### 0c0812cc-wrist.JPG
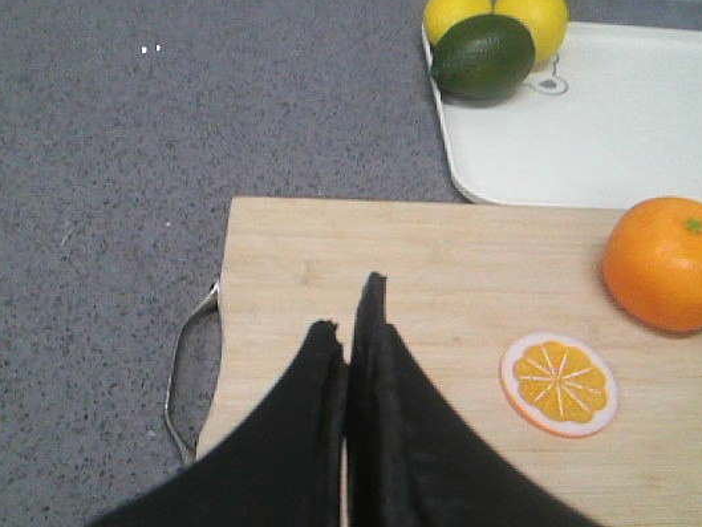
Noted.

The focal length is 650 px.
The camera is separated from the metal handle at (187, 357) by 33.9 cm.
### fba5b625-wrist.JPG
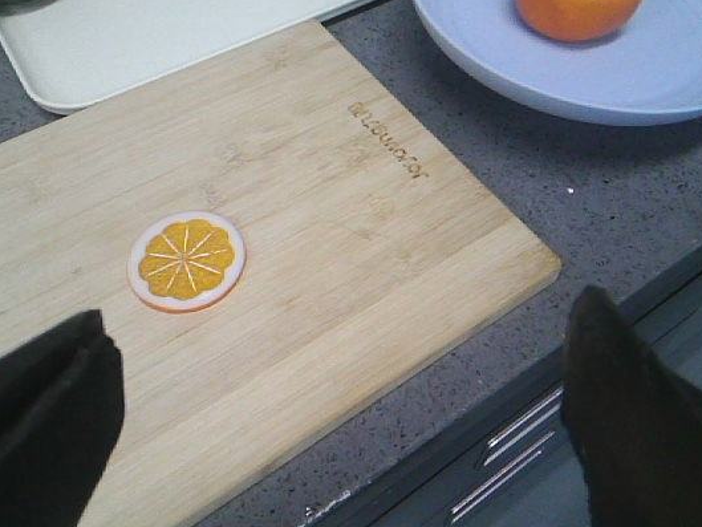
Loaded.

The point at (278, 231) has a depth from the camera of 34.0 cm.
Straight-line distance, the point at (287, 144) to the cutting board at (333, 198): 4.8 cm.
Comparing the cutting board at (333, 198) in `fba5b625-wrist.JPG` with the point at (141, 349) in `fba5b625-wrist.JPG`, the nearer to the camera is the point at (141, 349) in `fba5b625-wrist.JPG`.
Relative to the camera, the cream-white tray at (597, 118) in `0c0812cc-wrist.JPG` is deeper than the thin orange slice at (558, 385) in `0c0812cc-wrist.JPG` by 19.0 cm.
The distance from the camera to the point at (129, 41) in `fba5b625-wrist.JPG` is 43.8 cm.
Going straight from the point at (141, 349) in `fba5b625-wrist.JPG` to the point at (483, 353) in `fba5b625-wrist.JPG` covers 16.0 cm.
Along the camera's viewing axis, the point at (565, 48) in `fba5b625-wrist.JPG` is 40.9 cm out.
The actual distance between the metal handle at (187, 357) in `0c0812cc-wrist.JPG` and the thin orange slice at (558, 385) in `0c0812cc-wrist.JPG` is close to 18.7 cm.
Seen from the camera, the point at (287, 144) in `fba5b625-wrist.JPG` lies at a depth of 37.2 cm.
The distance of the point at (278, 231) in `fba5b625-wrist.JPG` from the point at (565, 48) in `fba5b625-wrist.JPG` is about 22.4 cm.
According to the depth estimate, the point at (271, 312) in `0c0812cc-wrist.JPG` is 34.4 cm from the camera.
